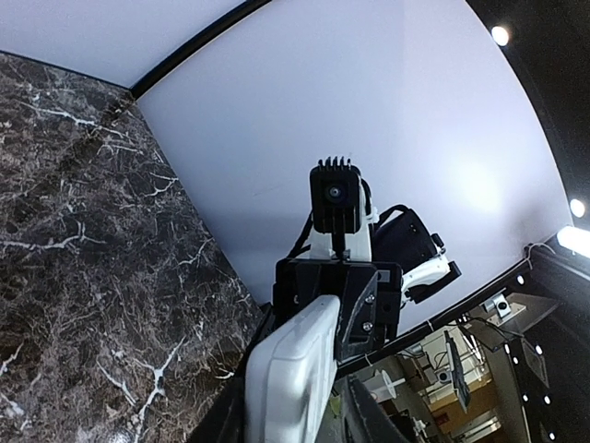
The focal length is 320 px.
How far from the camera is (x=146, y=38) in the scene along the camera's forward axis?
62.9 cm

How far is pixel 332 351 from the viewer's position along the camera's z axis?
14.9 centimetres

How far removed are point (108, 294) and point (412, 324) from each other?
0.76 meters

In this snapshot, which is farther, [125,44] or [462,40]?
[462,40]

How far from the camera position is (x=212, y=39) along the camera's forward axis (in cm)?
77.1

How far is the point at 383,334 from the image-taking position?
0.737ft

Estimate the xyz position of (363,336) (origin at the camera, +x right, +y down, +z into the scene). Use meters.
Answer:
(0.054, 0.081, 0.211)

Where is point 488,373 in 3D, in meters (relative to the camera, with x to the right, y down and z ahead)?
(3.277, 2.452, 4.036)

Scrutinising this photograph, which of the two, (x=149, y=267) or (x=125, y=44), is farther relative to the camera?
(x=125, y=44)

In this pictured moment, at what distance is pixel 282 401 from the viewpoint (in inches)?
2.96

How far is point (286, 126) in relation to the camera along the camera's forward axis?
0.78m

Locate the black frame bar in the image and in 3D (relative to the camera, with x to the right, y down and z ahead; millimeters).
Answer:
(198, 41), at (-246, -503, 758)

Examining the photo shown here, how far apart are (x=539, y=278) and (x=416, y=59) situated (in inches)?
26.85

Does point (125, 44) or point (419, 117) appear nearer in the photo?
point (125, 44)

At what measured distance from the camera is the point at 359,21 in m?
0.71

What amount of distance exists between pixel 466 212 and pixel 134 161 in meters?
0.82

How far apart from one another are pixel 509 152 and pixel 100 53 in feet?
3.47

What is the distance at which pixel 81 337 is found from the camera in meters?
0.30
